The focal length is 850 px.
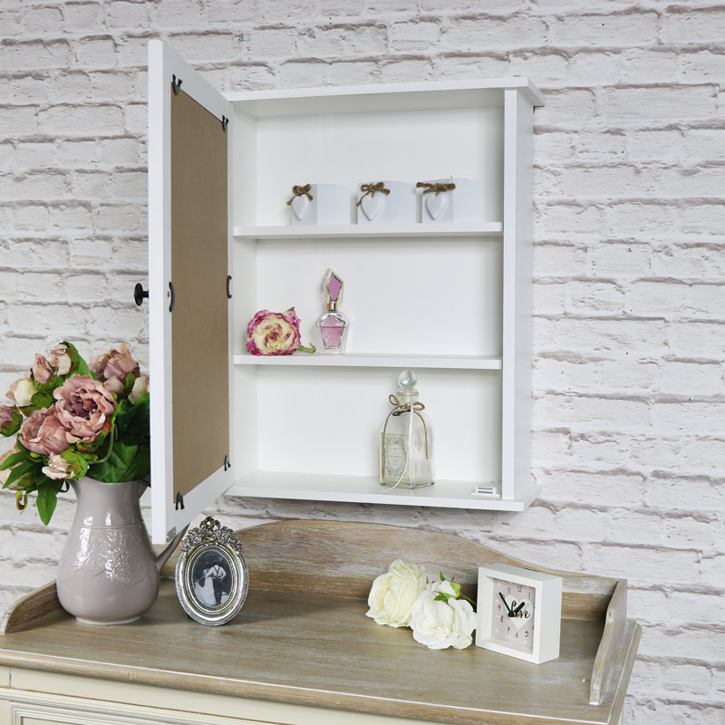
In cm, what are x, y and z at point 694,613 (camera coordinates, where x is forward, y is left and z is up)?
(175, -69, -52)

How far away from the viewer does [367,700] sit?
1.29 meters

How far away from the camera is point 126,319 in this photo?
204 cm

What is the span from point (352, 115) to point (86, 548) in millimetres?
1051

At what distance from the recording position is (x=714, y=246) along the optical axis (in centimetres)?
171

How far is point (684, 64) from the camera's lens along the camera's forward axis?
171 cm

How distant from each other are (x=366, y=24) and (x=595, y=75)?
51 cm

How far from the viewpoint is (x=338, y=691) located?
4.30 ft

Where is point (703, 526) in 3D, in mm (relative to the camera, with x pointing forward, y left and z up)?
(1741, -700, -336)

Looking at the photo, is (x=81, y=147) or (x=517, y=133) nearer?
(x=517, y=133)

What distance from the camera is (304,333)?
6.27ft

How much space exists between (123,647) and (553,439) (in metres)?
0.95

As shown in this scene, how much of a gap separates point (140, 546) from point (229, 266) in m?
0.58

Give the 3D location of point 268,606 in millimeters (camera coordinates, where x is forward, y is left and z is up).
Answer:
(1691, 187, -487)

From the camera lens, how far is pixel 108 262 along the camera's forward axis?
6.68ft

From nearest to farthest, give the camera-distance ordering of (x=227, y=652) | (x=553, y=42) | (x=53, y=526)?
1. (x=227, y=652)
2. (x=553, y=42)
3. (x=53, y=526)

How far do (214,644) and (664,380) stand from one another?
1.03 m

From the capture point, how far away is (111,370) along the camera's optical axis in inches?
61.5

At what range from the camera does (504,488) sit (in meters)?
1.64

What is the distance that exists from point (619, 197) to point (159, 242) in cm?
96

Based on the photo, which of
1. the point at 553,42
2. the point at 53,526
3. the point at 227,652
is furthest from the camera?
the point at 53,526

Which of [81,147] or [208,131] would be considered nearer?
[208,131]
